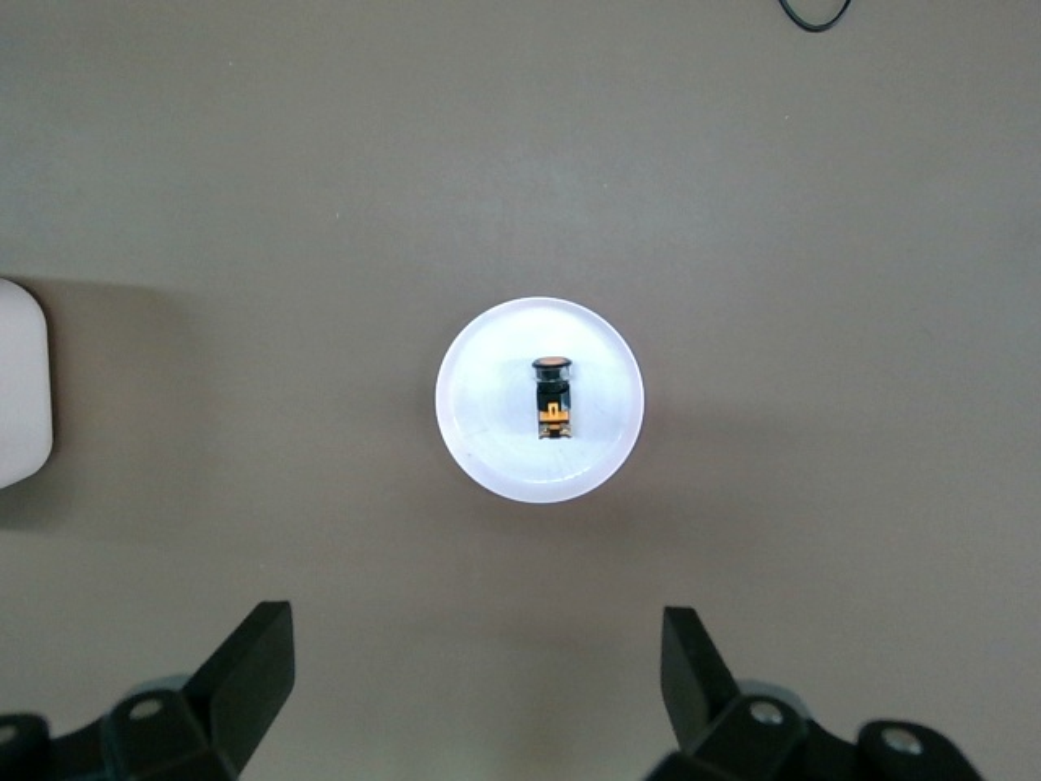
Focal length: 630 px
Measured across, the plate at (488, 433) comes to 19 centimeters.
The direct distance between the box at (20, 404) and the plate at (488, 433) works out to 42 centimeters.
